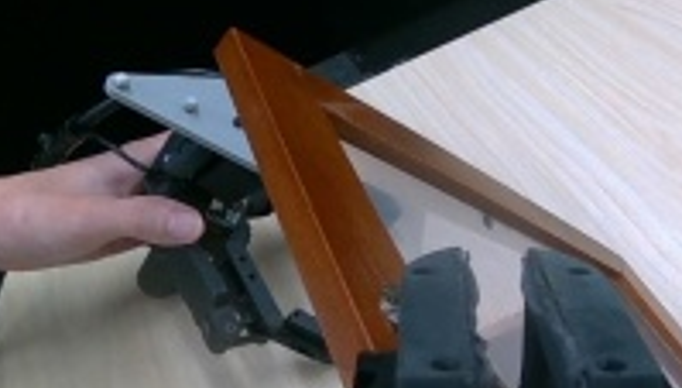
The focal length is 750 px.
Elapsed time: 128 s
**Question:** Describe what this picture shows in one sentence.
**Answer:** A hand holds a black device with a grey metal plate beside a reddish-brown, wooden-looking frame or open box on a pale wood-grain surface, with two dark gripper fingers in the foreground.

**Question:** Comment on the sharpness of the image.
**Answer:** Somewhat blurry and low-resolution

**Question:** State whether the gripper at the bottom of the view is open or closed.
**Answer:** Open

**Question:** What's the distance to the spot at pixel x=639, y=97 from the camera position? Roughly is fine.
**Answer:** Its depth is about 46 cm.

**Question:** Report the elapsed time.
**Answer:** 128 s

